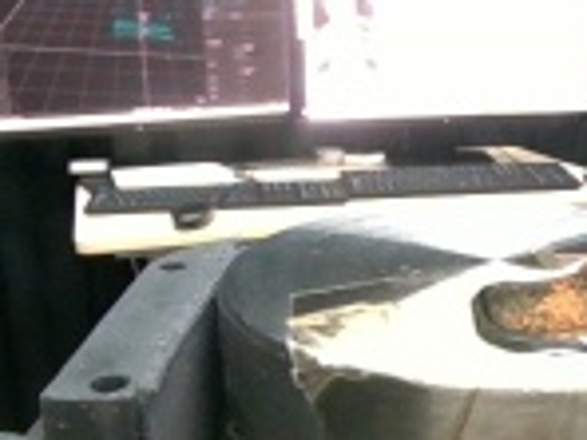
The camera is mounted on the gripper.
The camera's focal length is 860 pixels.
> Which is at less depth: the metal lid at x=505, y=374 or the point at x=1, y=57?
the metal lid at x=505, y=374
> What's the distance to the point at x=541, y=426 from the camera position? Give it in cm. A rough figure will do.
6 cm
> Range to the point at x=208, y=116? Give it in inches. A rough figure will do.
79 in
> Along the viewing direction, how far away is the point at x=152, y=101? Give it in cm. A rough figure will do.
196 cm
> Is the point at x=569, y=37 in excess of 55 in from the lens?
yes
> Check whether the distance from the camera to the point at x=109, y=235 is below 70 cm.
no
